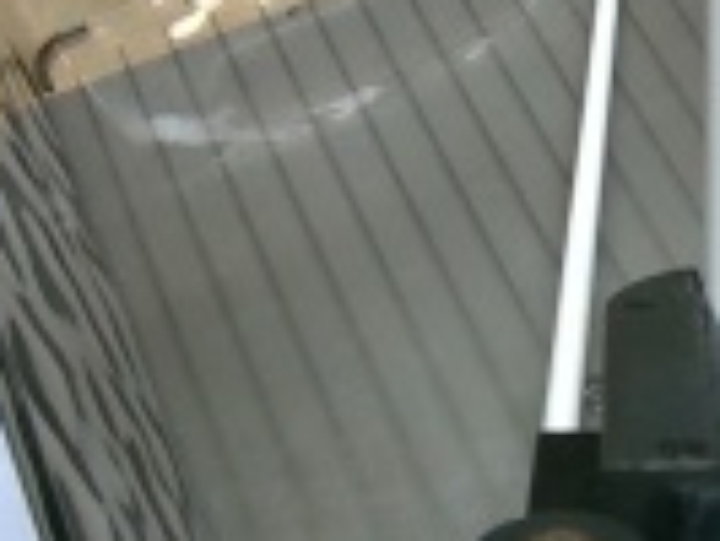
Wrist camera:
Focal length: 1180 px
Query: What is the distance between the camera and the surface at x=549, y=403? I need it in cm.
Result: roughly 21.5 cm
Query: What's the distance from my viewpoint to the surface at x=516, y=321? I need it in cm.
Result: roughly 22.6 cm
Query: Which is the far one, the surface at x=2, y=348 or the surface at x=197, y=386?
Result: the surface at x=197, y=386
